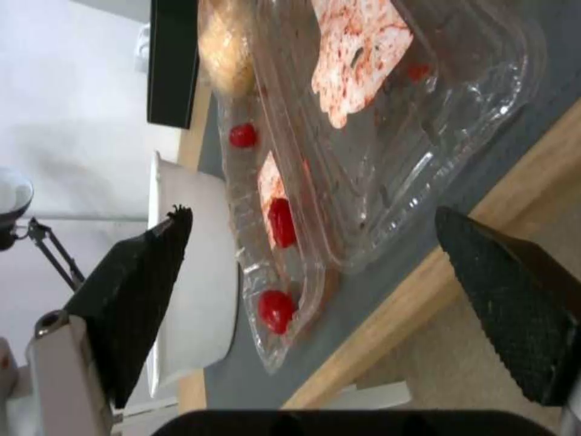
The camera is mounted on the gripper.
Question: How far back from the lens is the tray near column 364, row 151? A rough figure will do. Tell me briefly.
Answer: 17 cm, roughly.

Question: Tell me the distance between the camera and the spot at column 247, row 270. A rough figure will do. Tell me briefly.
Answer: Approximately 23 cm.

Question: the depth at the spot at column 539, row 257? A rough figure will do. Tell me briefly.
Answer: 8 cm.

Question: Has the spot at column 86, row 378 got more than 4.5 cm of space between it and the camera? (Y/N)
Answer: Y

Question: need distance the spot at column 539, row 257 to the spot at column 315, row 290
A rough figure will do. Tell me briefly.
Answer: Close to 10 cm.

